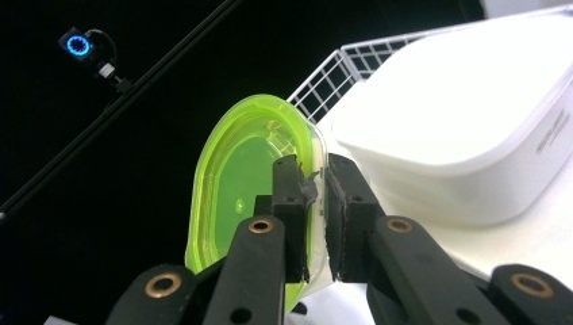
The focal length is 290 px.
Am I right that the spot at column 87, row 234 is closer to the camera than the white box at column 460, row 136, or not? no
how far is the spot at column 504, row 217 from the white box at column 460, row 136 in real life 5.8 cm
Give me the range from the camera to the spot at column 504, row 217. 16.1 cm
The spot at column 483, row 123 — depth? 14.1 cm
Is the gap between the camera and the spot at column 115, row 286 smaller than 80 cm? no
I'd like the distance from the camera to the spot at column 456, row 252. 16.9 cm
